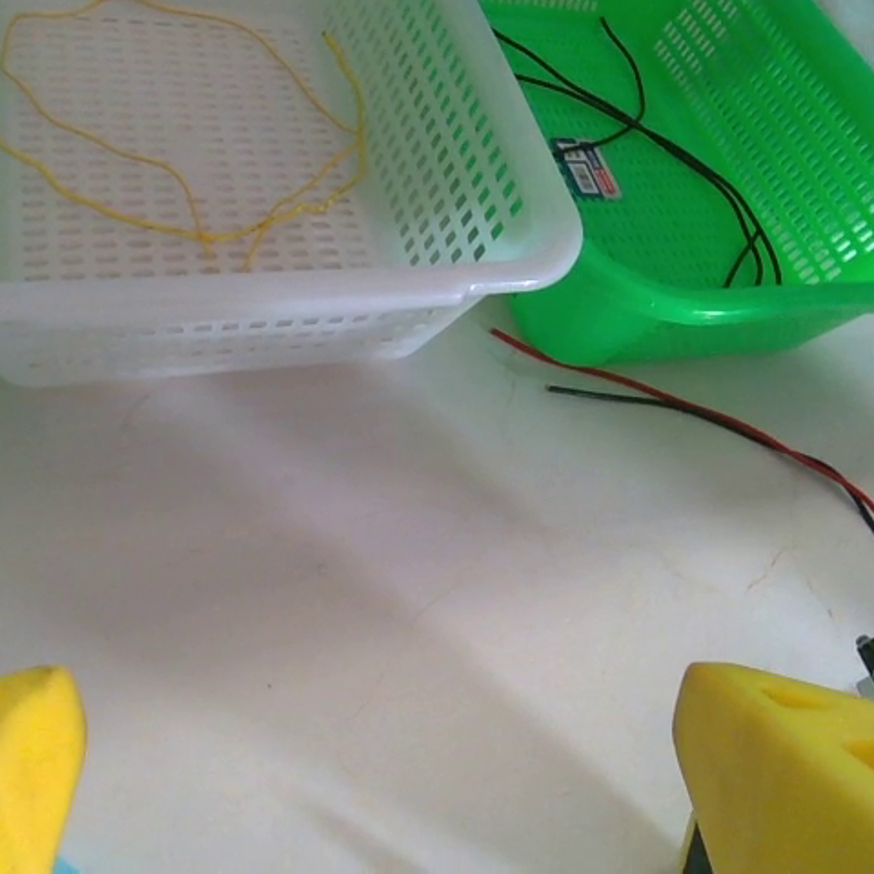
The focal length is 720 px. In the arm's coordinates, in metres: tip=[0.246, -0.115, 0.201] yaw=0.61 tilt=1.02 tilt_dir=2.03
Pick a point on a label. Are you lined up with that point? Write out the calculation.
Label: pixel (581, 162)
Where the gripper would land if lowered straight down: (250, 812)
Error right in the picture ~ 0.181 m
Error up in the picture ~ 0.375 m
Picture right, in the arm's axes = (cos(yaw), sin(yaw)) = (cos(0.61), sin(0.61)) = (0.820, 0.573)
Picture up, in the arm's axes = (-sin(yaw), cos(yaw)) = (-0.573, 0.820)
Move = error right * picture right + error up * picture up = 0.181 * (0.820, 0.573) + 0.375 * (-0.573, 0.820) = (-0.066, 0.411) m
New position = tip + move = (0.246, -0.115) + (-0.066, 0.411) = (0.180, 0.296) m
Length of the move = sqrt((-0.066)**2 + 0.411**2) = 0.416 m
Lined up (within 0.02 m)? 0.416 >= 0.02, so no
